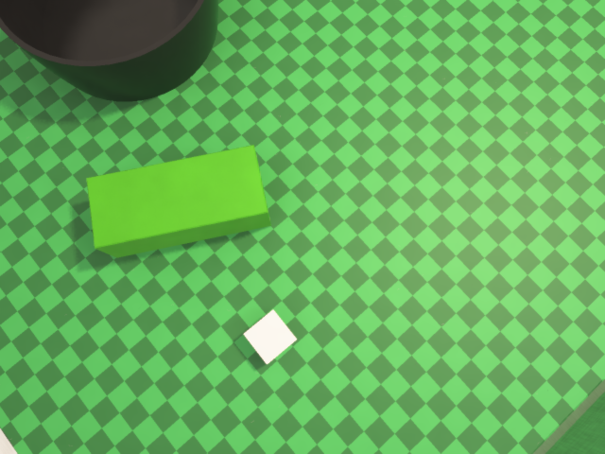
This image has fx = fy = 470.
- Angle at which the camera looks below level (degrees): 77
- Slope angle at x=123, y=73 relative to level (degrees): 85
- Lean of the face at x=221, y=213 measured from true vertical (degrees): 90
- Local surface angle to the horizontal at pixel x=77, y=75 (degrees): 84
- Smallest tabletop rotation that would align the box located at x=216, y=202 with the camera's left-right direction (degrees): 12
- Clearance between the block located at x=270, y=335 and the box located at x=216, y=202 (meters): 0.069
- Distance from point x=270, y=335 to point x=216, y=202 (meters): 0.108
